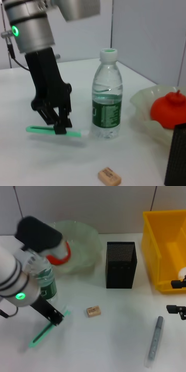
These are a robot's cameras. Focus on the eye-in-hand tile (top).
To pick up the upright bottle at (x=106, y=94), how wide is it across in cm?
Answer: About 5.8 cm.
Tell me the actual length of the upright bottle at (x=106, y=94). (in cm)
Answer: Roughly 18.0 cm at its longest.
